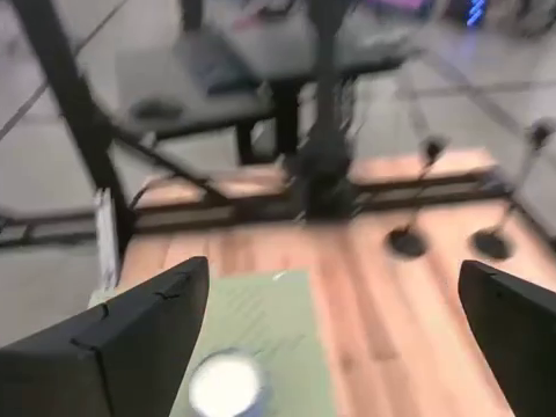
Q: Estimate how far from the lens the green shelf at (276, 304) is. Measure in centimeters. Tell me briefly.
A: The green shelf at (276, 304) is at a depth of 39.0 centimeters.
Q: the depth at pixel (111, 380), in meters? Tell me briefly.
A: The distance between the lens and pixel (111, 380) is 0.064 meters.
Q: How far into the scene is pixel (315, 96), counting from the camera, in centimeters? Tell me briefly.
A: The camera is separated from pixel (315, 96) by 62.2 centimeters.
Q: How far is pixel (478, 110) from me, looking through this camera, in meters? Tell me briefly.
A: Seen from the camera, pixel (478, 110) lies at a depth of 2.860 meters.
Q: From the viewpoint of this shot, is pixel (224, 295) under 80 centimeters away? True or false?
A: True
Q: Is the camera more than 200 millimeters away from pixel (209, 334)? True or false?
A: True
